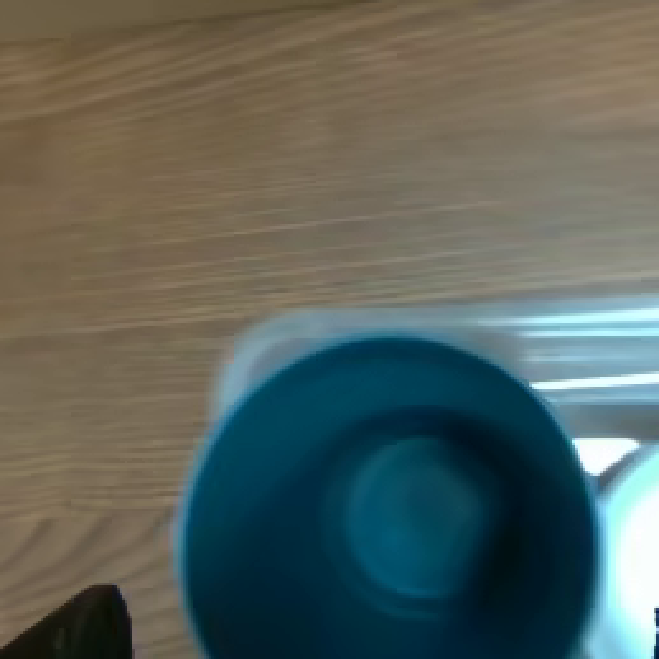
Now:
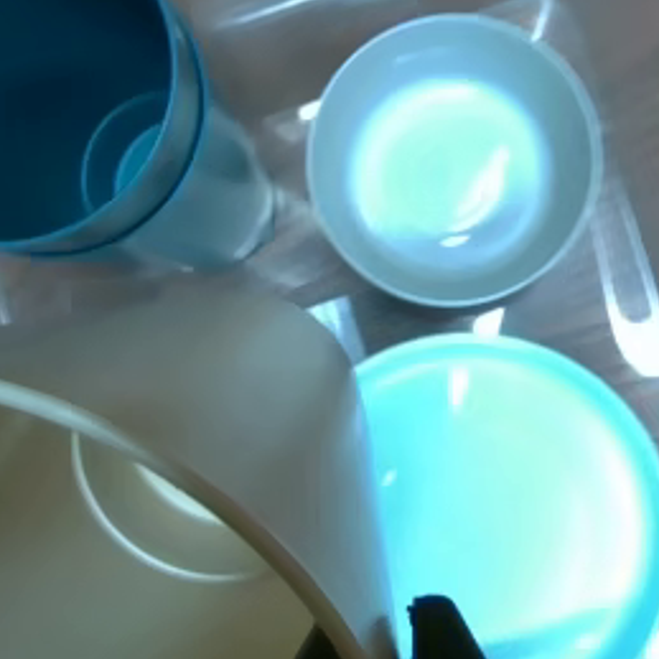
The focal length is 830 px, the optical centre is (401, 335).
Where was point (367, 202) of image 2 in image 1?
[624, 590]
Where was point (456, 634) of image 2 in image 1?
on the gripper
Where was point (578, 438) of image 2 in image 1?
out of view
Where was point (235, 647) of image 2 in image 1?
out of view
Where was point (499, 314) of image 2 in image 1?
out of view
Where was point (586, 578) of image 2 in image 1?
out of view
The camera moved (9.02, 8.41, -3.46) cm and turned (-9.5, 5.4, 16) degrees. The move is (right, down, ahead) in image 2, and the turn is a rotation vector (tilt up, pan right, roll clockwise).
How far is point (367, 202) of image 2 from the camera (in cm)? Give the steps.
In image 1: (624, 590)
Lens distortion: small
With the camera's turn undone = (624, 590) rotated by (9.5, -5.4, -16) degrees = (577, 387)
Parallax in x = 577 - 367 = 210 px
Pixels from centre = 577 - 401 = 176 px
Depth = (focal length * move right - pixels from centre * move ahead) / parallax = (830 * 9.02 - 176 * (-3.46)) / 210 = (7486.6 - (-608.96)) / 210 = 8095.56 / 210 = 38.6 cm
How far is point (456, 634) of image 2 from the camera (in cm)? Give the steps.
In image 1: it moves with the camera, so can't triangulate
Depth ~ 8.1 cm
